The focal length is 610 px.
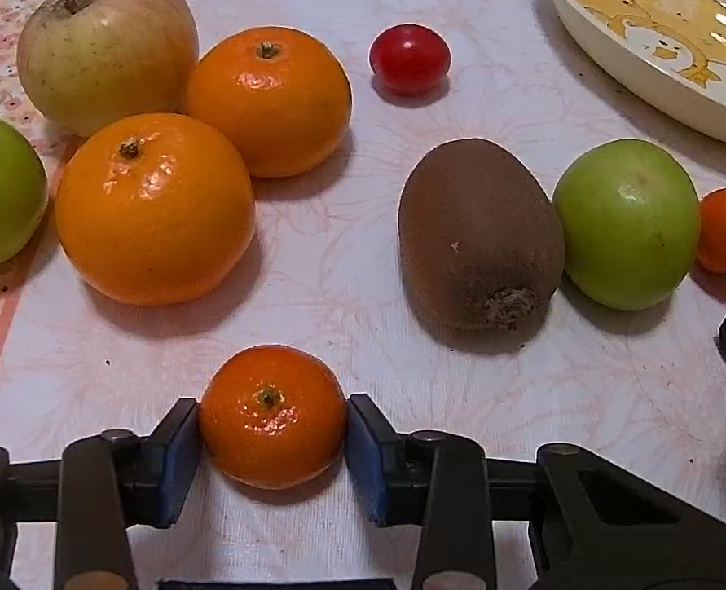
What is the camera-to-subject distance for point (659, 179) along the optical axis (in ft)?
0.566

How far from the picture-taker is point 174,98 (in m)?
0.212

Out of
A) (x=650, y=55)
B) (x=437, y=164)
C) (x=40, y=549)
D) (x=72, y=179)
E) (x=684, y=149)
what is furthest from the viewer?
(x=650, y=55)

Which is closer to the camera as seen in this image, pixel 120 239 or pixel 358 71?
pixel 120 239

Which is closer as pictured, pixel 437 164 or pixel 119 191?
pixel 119 191

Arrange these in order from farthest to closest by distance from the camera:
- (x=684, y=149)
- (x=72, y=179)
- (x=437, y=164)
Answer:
(x=684, y=149), (x=437, y=164), (x=72, y=179)

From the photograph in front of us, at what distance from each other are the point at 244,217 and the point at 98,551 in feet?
0.409

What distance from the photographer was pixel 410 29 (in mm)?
239

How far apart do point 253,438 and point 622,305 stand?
124 mm

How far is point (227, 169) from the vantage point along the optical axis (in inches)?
6.81

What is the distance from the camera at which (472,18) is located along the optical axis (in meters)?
0.292

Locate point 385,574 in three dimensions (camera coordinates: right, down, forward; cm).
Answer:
(0.8, 7.4, 15.0)

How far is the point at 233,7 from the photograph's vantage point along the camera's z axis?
28.9cm

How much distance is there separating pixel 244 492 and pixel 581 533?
0.350ft

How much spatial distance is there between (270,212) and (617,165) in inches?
4.73

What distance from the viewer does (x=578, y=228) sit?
18.0 cm

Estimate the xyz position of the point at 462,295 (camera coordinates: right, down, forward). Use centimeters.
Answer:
(2.8, 0.0, 17.1)

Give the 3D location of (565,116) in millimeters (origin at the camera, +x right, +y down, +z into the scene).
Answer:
(92, -78, 254)

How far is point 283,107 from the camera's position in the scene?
7.63 inches

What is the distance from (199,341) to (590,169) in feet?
0.440

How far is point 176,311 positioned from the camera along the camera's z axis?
189 mm

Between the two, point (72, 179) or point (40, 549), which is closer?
point (40, 549)

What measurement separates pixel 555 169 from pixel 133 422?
18.5 cm
